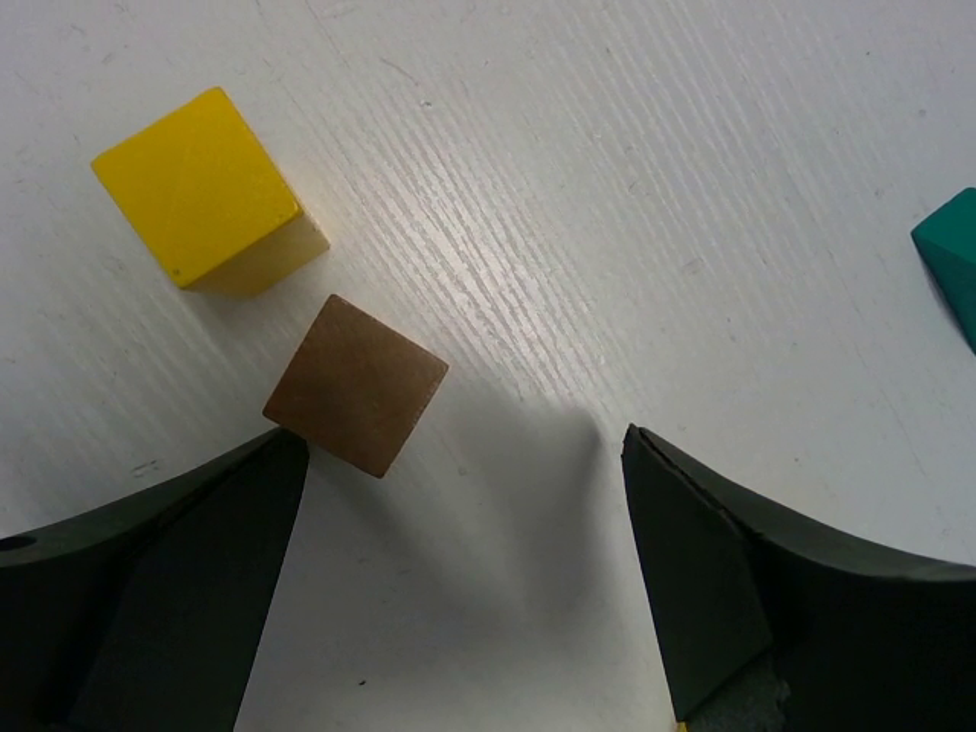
If you faced the camera, which of your ears, right or left, would be nearer to the yellow cube at (208, 191)?
right

On a centred gripper, which side is a bumper pad against the yellow cube at (208, 191) least needed, left or right?
right

